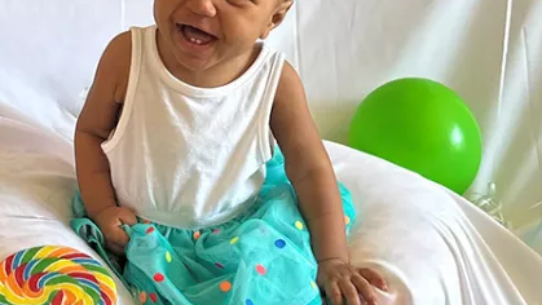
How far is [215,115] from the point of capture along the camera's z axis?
1712mm

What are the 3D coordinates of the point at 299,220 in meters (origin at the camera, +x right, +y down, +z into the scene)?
(0.04, 0.11, 1.70)

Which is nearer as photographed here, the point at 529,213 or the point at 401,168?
the point at 401,168

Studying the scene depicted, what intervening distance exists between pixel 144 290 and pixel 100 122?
325mm

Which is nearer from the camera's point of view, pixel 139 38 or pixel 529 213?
pixel 139 38

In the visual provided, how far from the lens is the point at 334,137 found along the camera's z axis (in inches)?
97.1

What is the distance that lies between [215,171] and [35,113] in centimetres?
53

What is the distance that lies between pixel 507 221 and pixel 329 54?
54cm

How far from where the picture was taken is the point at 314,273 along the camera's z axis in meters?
1.60

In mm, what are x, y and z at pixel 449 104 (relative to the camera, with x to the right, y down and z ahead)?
(364, -98, 2271)

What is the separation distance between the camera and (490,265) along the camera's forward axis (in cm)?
180

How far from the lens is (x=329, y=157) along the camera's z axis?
193cm

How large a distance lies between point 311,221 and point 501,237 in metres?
0.37

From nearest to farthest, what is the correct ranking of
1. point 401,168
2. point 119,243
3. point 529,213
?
point 119,243, point 401,168, point 529,213

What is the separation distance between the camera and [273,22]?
5.65 ft

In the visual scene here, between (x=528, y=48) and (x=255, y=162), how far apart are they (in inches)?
38.6

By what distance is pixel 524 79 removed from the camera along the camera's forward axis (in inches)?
98.6

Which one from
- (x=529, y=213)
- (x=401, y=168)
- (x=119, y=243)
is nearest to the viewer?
(x=119, y=243)

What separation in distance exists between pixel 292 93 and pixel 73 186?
0.40 m

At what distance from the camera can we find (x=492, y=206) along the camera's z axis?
2.37m

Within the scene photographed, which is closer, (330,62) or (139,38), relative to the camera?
(139,38)

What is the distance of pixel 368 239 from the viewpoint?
1719 millimetres

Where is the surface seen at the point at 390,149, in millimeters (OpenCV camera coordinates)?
(241, -5, 2245)
